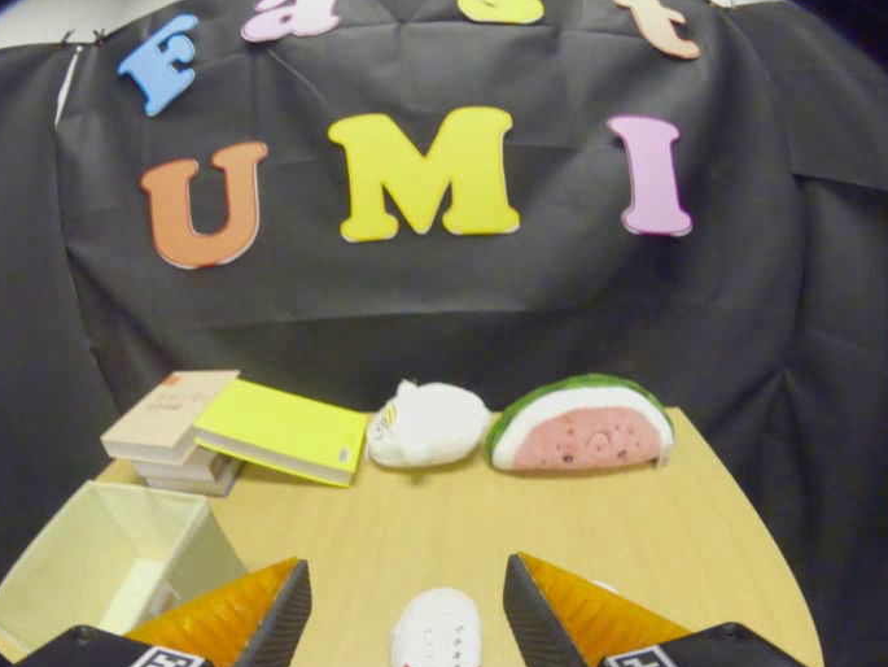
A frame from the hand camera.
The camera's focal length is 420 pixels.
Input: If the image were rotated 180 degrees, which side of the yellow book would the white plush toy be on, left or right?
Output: left
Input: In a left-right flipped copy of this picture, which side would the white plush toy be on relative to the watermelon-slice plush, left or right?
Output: right
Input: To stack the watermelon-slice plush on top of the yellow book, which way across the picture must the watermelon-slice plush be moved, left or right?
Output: left
